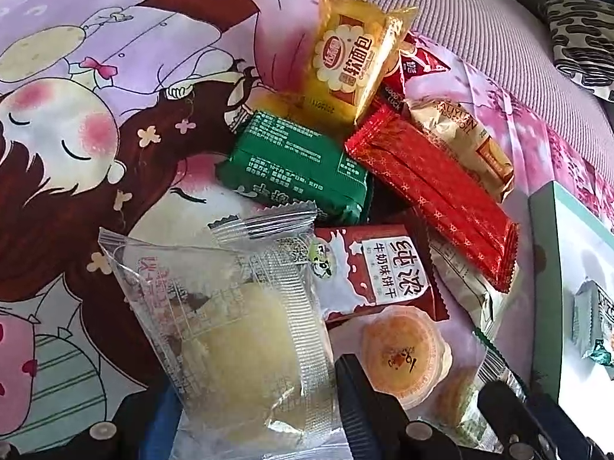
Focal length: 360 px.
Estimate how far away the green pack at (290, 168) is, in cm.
17.9
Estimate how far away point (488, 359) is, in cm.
17.9
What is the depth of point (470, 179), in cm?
19.1
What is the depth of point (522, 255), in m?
0.22
